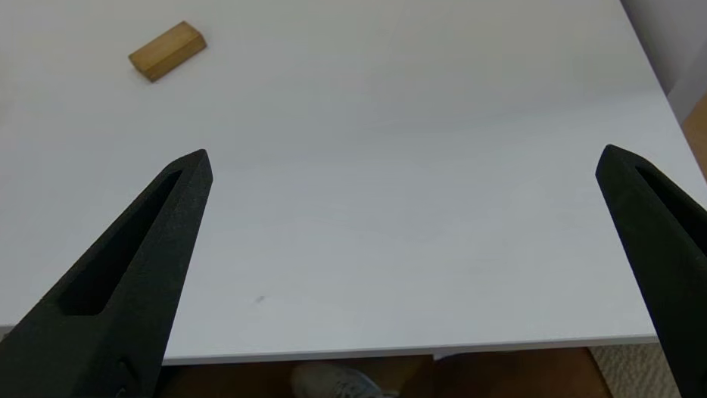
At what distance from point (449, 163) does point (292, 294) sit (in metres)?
0.137

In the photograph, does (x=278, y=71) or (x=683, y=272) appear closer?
(x=683, y=272)

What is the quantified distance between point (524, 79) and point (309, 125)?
16.8cm

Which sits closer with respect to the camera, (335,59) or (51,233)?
(51,233)

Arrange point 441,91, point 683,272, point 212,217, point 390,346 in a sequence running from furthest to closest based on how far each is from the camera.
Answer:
point 441,91, point 212,217, point 390,346, point 683,272

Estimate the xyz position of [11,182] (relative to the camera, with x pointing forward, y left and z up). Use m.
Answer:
(0.356, 0.249, 0.012)

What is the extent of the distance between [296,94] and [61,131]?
18.4 centimetres

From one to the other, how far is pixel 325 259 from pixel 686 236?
23.3 centimetres

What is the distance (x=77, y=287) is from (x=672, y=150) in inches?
14.32

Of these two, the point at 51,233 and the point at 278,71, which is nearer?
the point at 51,233

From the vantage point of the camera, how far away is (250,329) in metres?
0.287

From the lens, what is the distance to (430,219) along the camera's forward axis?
12.40 inches

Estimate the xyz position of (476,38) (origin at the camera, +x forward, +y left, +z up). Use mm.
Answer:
(397, -101, 133)

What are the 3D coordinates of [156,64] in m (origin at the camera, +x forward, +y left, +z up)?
(0.391, 0.159, 0.108)

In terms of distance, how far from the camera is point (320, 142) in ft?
1.159

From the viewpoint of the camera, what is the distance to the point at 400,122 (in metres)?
0.358

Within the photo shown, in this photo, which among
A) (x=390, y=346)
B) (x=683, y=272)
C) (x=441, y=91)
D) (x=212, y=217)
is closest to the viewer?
(x=683, y=272)

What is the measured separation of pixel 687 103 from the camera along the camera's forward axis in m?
0.356

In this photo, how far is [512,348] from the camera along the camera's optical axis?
275mm

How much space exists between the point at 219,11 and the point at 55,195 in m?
0.211

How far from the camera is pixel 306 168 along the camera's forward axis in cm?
34.3

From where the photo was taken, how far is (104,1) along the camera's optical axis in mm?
458

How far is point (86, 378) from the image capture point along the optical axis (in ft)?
0.224
